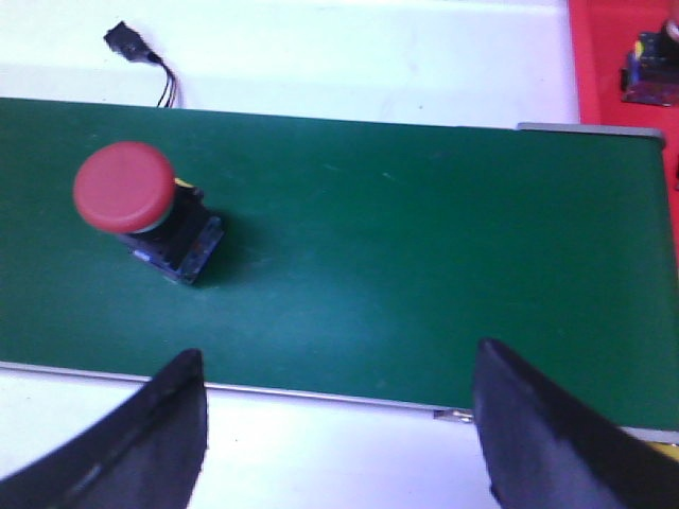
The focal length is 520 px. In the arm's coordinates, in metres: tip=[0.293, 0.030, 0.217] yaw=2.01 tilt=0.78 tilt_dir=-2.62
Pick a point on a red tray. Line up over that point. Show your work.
Red tray: at (607, 27)
Where the gripper would land: (374, 438)
Error right in the image ≈ 0.187 m
Error up in the image ≈ 0.278 m
Image right, in the arm's axes = (cos(yaw), sin(yaw)) = (cos(2.01), sin(2.01)) = (-0.425, 0.905)
Image up, in the arm's axes = (-sin(yaw), cos(yaw)) = (-0.905, -0.425)
Move = error right * image right + error up * image up = 0.187 * (-0.425, 0.905) + 0.278 * (-0.905, -0.425) = (-0.331, 0.051) m
Goal = tip + move = (0.293, 0.030) + (-0.331, 0.051) = (-0.038, 0.081) m
Length of the move = sqrt((-0.331)^2 + 0.051^2) = 0.335 m
Lined up already (within 0.02 m)? 0.335 >= 0.02, so no
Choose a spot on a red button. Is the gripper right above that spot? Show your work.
Red button: at (123, 188)
Where the gripper would land: (374, 438)
Error right in the image ≈ -0.082 m
Error up in the image ≈ 0.080 m
Image right, in the arm's axes = (cos(yaw), sin(yaw)) = (cos(2.01), sin(2.01)) = (-0.425, 0.905)
Image up, in the arm's axes = (-sin(yaw), cos(yaw)) = (-0.905, -0.425)
Move = error right * image right + error up * image up = -0.082 * (-0.425, 0.905) + 0.080 * (-0.905, -0.425) = (-0.038, -0.108) m
Goal = tip + move = (0.293, 0.030) + (-0.038, -0.108) = (0.255, -0.078) m
Length of the move = sqrt((-0.038)^2 + (-0.108)^2) = 0.114 m
Lined up (within 0.02 m)? 0.114 >= 0.02, so no
